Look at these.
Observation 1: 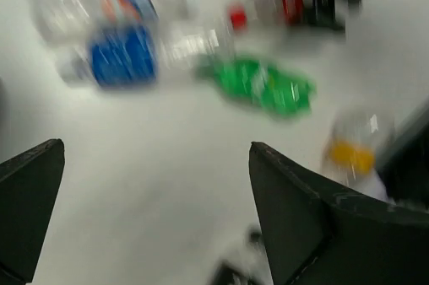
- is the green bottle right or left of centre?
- Right
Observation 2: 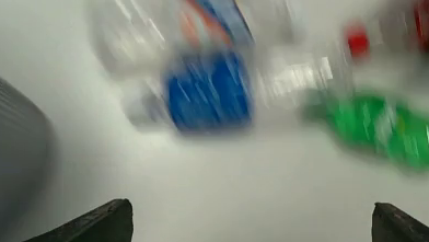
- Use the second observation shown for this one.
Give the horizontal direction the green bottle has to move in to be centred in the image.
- Left
